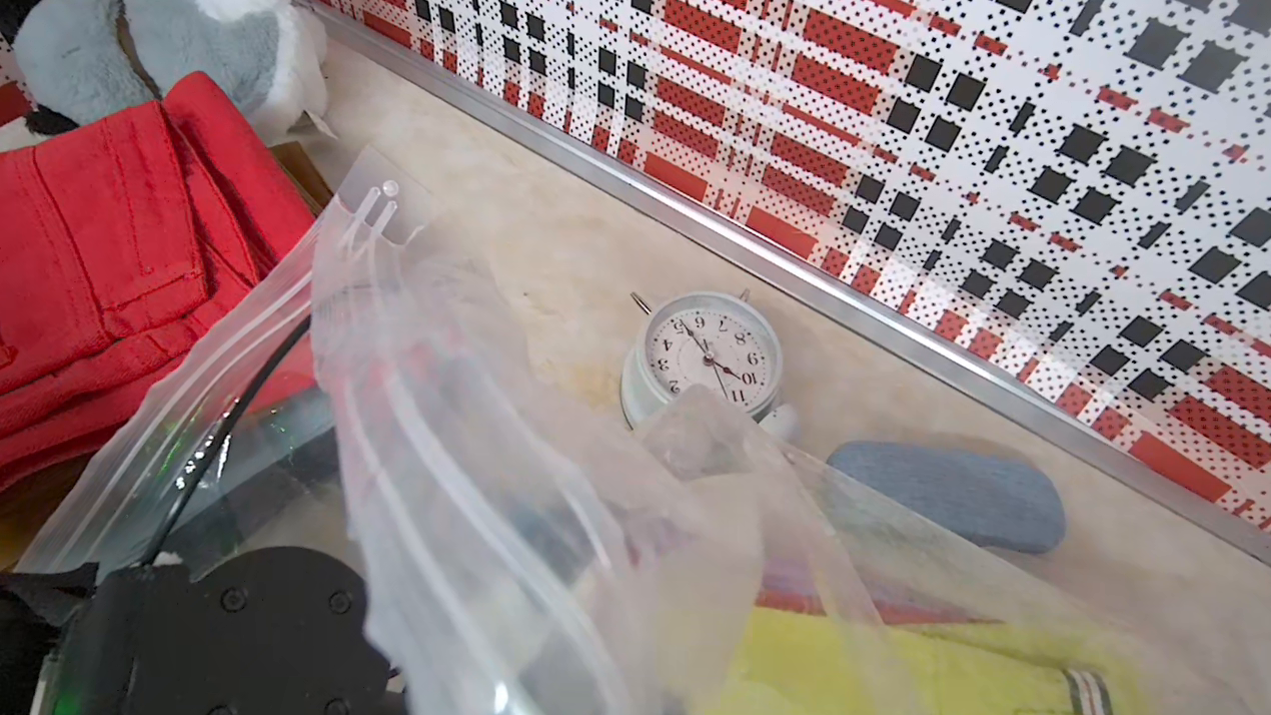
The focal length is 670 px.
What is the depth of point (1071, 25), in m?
0.393
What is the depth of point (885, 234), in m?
0.558
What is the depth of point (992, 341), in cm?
55.8
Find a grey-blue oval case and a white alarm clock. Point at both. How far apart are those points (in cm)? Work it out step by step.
Grey-blue oval case: pixel (948, 497), depth ≈ 48.7 cm
White alarm clock: pixel (708, 356), depth ≈ 48.1 cm
Gap in the image plane ≈ 19.9 cm
Depth gap = 48.7 − 48.1 = 0.6 cm
Total distance = √(gap in the image plane² + depth gap²) = √(19.9² + 0.6²) = 19.9 cm
